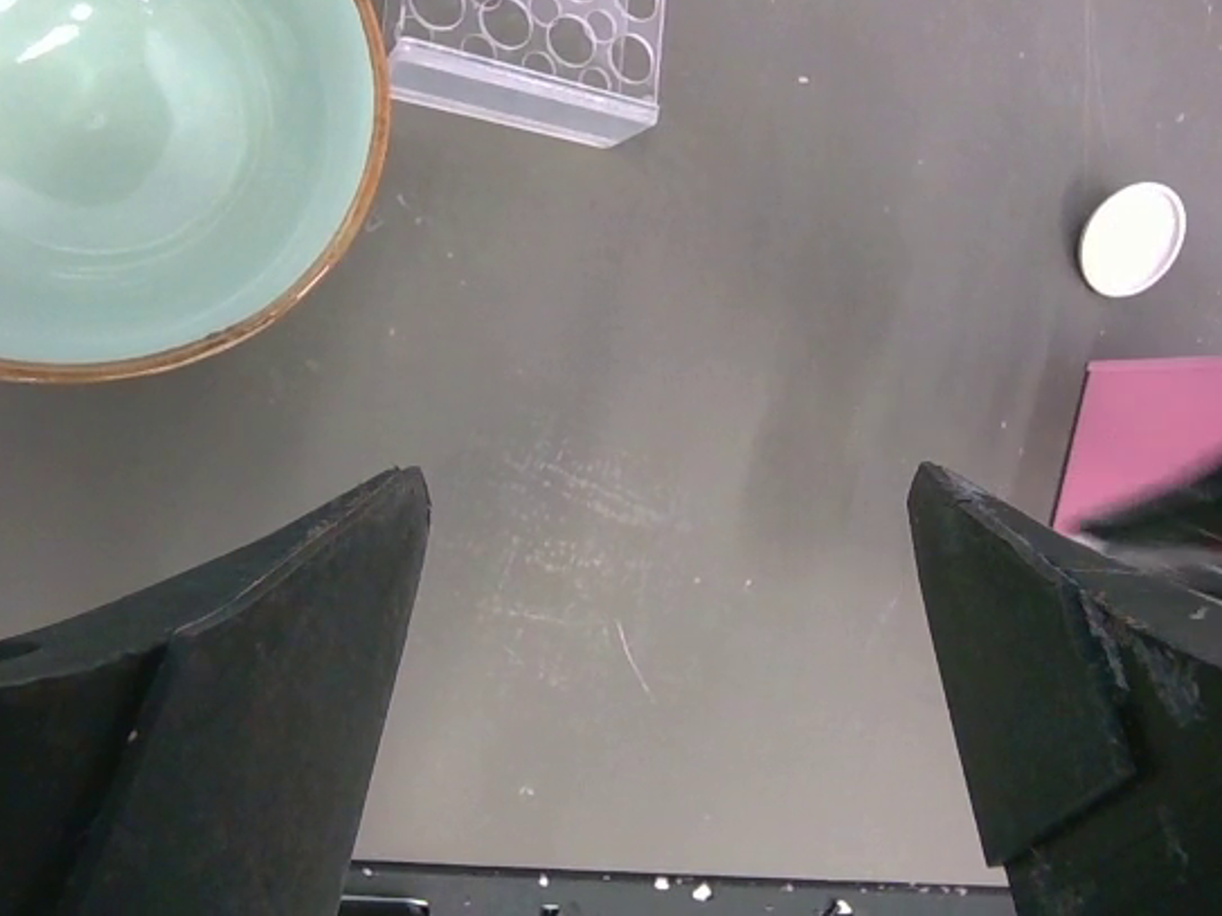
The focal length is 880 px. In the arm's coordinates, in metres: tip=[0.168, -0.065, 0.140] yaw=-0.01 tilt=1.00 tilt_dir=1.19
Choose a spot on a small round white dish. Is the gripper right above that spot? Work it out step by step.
Small round white dish: pixel (1130, 241)
Where the gripper would land: (453, 454)
Gap right in the picture ≈ 0.307 m
Gap up in the picture ≈ 0.088 m
Picture right, in the arm's axes = (cos(yaw), sin(yaw)) = (cos(-0.01), sin(-0.01)) = (1.000, -0.010)
Picture up, in the arm's axes = (-sin(yaw), cos(yaw)) = (0.010, 1.000)
Move = gap right × picture right + gap up × picture up = 0.307 × (1.000, -0.010) + 0.088 × (0.010, 1.000) = (0.308, 0.085) m
Goal = tip + move = (0.168, -0.065) + (0.308, 0.085) = (0.476, 0.020) m
Distance to move = √(0.308² + 0.085²) = 0.320 m
Lined up (within 0.02 m)? 0.320 ≥ 0.02, so no
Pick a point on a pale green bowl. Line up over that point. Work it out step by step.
Pale green bowl: pixel (160, 82)
Where the gripper would land: (453, 454)
Gap right in the picture ≈ -0.078 m
Gap up in the picture ≈ 0.091 m
Picture right, in the arm's axes = (cos(yaw), sin(yaw)) = (cos(-0.01), sin(-0.01)) = (1.000, -0.010)
Picture up, in the arm's axes = (-sin(yaw), cos(yaw)) = (0.010, 1.000)
Move = gap right × picture right + gap up × picture up = -0.078 × (1.000, -0.010) + 0.091 × (0.010, 1.000) = (-0.077, 0.092) m
Goal = tip + move = (0.168, -0.065) + (-0.077, 0.092) = (0.091, 0.027) m
Distance to move = √((-0.077)² + 0.092²) = 0.120 m
Lined up already (within 0.02 m)? 0.120 ≥ 0.02, so no
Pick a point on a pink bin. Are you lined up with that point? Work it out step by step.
Pink bin: pixel (1160, 421)
Where the gripper would land: (453, 454)
Gap right in the picture ≈ 0.285 m
Gap up in the picture ≈ 0.007 m
Picture right, in the arm's axes = (cos(yaw), sin(yaw)) = (cos(-0.01), sin(-0.01)) = (1.000, -0.010)
Picture up, in the arm's axes = (-sin(yaw), cos(yaw)) = (0.010, 1.000)
Move = gap right × picture right + gap up × picture up = 0.285 × (1.000, -0.010) + 0.007 × (0.010, 1.000) = (0.285, 0.004) m
Goal = tip + move = (0.168, -0.065) + (0.285, 0.004) = (0.453, -0.061) m
Distance to move = √(0.285² + 0.004²) = 0.285 m
Lined up (within 0.02 m)? 0.285 ≥ 0.02, so no
